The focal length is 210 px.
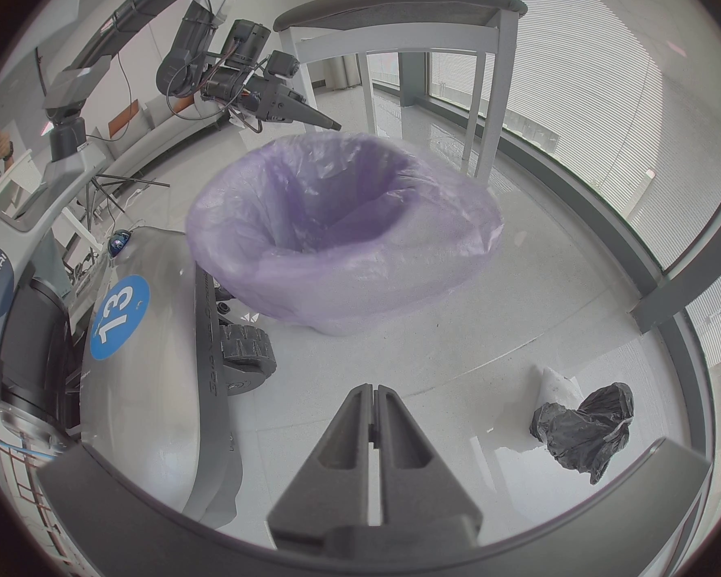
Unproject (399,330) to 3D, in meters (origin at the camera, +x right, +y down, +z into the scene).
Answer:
(0.067, 0.072, 0.354)

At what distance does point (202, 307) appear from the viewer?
17.5cm

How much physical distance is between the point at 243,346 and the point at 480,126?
102.5 cm

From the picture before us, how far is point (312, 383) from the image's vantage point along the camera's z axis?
0.328m

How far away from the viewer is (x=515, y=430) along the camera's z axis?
9.31 inches

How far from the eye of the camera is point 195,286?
0.593 ft

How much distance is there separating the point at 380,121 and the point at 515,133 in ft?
2.034

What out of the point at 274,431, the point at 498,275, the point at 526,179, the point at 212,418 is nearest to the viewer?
the point at 212,418

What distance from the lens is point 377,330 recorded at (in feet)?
1.180

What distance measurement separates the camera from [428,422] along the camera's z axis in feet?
0.903

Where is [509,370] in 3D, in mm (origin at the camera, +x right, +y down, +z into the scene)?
(242, 137, 284)

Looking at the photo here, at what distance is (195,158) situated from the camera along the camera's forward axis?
1189 millimetres

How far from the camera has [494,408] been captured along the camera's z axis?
0.263 meters

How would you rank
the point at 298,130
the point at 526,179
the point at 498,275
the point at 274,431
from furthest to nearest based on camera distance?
1. the point at 298,130
2. the point at 526,179
3. the point at 498,275
4. the point at 274,431

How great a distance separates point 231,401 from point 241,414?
0.033 m

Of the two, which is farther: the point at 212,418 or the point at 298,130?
the point at 298,130

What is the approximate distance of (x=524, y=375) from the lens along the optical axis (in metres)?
0.274

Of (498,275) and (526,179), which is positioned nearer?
(498,275)

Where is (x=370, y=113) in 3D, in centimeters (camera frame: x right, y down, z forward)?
(2.8, -57.6, 56.2)

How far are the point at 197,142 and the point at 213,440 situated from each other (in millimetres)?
2684

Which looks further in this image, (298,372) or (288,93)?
(298,372)

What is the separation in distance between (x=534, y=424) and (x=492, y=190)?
0.561 metres

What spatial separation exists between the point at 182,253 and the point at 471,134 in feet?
2.548
